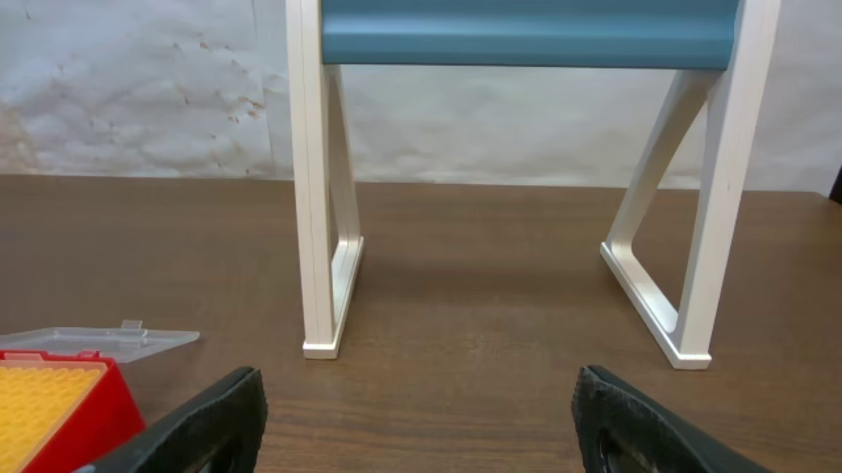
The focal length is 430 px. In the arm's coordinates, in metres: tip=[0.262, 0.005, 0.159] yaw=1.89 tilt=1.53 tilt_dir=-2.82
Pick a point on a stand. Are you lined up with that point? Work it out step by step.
Stand: pixel (528, 32)
Going straight down, the gripper lands: below the picture
Gap right in the picture ≈ 0.062 m
Gap up in the picture ≈ 0.226 m
Picture right, in the arm's axes = (cos(yaw), sin(yaw)) = (cos(1.89), sin(1.89)) = (-0.314, 0.949)
Picture up, in the arm's axes = (-sin(yaw), cos(yaw)) = (-0.949, -0.314)
Move = gap right · picture right + gap up · picture up = 0.062 · (-0.314, 0.949) + 0.226 · (-0.949, -0.314) = (-0.234, -0.012) m
Target = tip + move = (0.262, 0.005) + (-0.234, -0.012) = (0.028, -0.007) m
Distance to move = √((-0.234)² + (-0.012)²) = 0.234 m
Lined up (within 0.02 m)? 0.234 ≥ 0.02, so no
